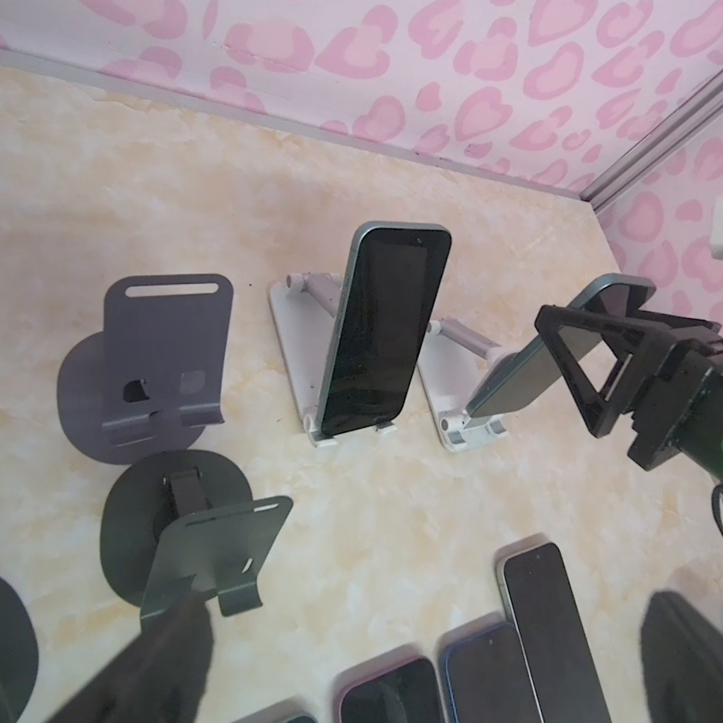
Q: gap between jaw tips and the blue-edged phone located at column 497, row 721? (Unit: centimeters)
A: 32.6
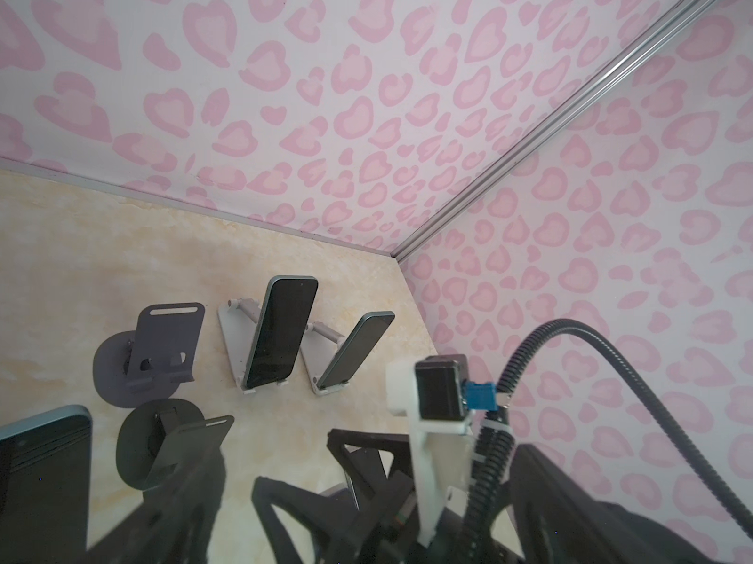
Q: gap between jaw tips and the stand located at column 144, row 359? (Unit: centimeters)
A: 30.9
